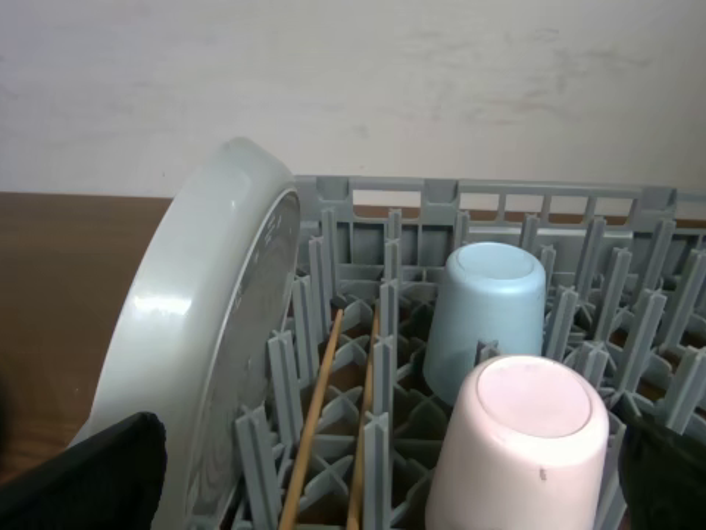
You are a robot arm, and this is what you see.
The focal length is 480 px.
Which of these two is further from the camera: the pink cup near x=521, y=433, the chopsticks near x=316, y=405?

The chopsticks.

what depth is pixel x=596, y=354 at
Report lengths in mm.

~229mm.

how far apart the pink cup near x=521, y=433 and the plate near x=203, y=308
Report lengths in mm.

~117mm.

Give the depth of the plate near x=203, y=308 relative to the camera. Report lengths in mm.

~129mm.

